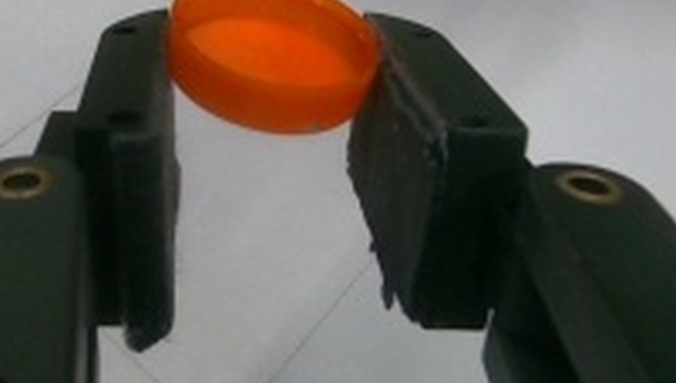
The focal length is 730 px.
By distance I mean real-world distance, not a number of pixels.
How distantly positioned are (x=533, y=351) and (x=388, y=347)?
0.087 meters

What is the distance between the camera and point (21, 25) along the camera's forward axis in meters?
0.204

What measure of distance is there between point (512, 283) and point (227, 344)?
0.307ft

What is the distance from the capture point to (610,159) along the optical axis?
20.4cm

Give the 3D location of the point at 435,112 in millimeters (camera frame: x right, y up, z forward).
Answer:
(10, 9, 84)

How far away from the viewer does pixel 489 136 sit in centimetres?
8.2

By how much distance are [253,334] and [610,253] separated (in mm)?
107

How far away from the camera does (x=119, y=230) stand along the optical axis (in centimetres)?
7.9

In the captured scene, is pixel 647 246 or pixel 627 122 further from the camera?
pixel 627 122

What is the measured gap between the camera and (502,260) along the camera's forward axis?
0.086 m

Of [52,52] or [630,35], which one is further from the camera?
[630,35]

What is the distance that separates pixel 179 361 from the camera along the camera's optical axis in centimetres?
15.9

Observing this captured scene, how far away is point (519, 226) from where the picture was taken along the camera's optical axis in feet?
0.268

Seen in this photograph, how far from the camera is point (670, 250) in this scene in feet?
0.239

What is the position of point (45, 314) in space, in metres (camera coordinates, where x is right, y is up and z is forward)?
(-0.023, -0.010, 0.056)

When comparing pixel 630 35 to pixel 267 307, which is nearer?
pixel 267 307

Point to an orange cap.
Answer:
(270, 52)

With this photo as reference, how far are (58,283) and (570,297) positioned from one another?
1.78 inches
